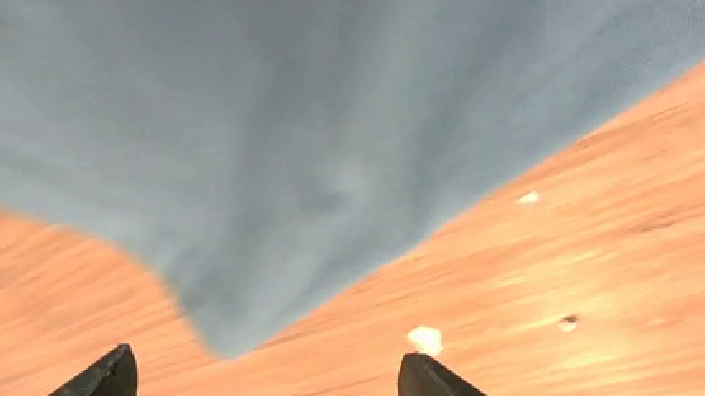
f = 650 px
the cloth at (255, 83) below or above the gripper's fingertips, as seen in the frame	Above.
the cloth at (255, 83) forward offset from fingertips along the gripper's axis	6.3 centimeters.
